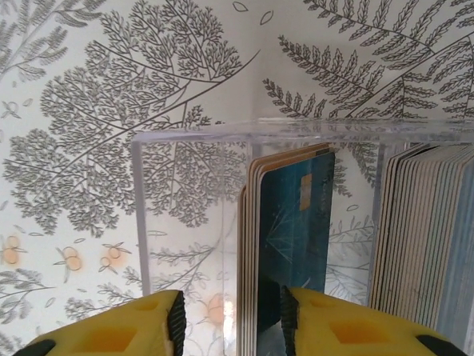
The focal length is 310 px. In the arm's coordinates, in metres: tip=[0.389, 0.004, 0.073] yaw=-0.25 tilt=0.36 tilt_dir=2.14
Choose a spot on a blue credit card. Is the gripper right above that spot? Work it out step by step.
Blue credit card: pixel (295, 207)
Spot straight below the gripper: (233, 302)
Offset right in the image ≈ 0.016 m
Offset up in the image ≈ 0.025 m
Image right, in the arm's axes = (cos(yaw), sin(yaw)) = (cos(-0.25), sin(-0.25)) = (0.969, -0.247)
Image up, in the arm's axes = (-sin(yaw), cos(yaw)) = (0.247, 0.969)
Move = offset right × image right + offset up × image up = 0.016 × (0.969, -0.247) + 0.025 × (0.247, 0.969) = (0.022, 0.020) m
New position = tip + move = (0.389, 0.004) + (0.022, 0.020) = (0.411, 0.024) m
Distance to move = √(0.022² + 0.020²) = 0.030 m
Lined up (within 0.02 m)? 0.030 ≥ 0.02, so no
